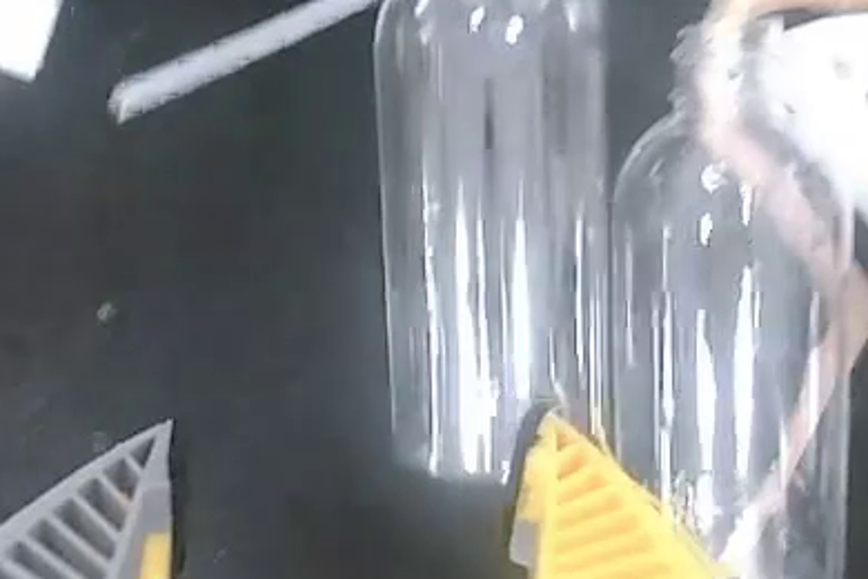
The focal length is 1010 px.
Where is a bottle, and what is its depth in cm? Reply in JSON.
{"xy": [490, 38], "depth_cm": 20.8}
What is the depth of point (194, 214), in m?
0.23
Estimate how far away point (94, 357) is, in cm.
23.6
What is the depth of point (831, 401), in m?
0.22
